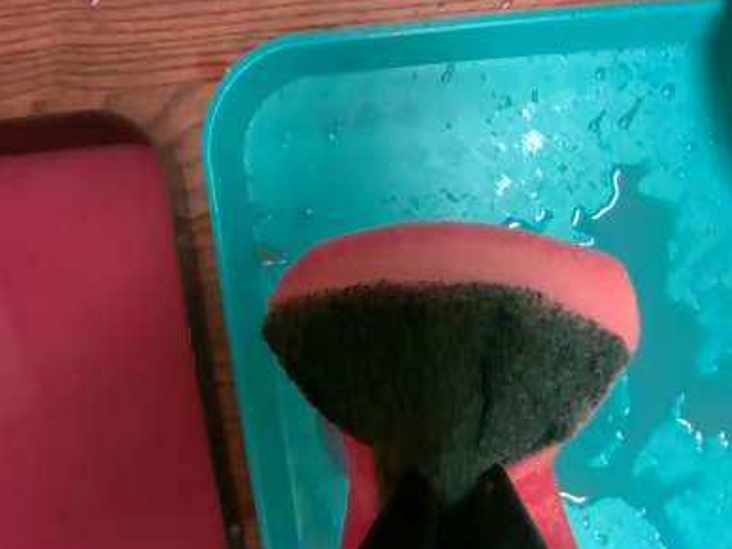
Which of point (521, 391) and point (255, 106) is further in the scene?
point (255, 106)

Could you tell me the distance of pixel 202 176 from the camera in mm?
281

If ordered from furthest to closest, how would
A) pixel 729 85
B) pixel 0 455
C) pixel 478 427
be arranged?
pixel 0 455, pixel 729 85, pixel 478 427

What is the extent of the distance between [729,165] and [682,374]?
0.340 feet

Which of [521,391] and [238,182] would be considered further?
[238,182]

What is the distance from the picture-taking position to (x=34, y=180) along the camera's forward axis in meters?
0.284

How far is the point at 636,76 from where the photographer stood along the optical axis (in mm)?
269

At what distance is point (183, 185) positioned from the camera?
0.925 ft

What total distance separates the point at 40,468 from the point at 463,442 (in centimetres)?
27.5

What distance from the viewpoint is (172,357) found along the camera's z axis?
0.949 feet

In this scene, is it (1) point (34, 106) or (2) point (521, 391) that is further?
(1) point (34, 106)

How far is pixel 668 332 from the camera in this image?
28.0 centimetres

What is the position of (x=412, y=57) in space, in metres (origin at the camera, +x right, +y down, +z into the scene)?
(0.021, -0.096, 0.271)

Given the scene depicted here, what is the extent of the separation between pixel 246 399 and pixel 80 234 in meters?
0.102

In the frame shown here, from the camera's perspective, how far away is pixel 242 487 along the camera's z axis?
0.294m

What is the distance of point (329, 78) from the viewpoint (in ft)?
0.905

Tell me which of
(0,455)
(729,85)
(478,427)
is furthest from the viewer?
(0,455)

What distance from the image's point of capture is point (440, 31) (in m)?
0.262

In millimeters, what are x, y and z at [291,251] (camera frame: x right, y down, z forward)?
(-32, -10, 284)

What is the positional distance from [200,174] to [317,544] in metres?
0.180

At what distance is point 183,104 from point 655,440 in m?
0.271

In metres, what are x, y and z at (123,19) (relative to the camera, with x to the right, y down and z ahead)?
(-0.103, -0.110, 0.281)

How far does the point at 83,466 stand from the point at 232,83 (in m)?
0.185
